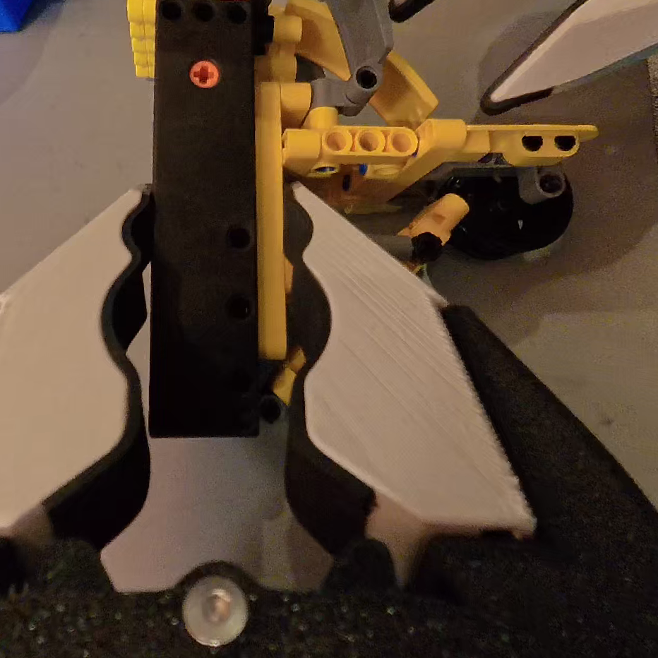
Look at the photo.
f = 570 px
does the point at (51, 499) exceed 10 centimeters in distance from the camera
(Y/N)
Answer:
N
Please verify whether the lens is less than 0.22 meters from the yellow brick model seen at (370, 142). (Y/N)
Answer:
Y
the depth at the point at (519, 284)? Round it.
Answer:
~0.20 meters
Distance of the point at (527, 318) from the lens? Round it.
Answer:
~0.19 meters
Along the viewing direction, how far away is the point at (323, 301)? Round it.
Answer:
~0.10 meters
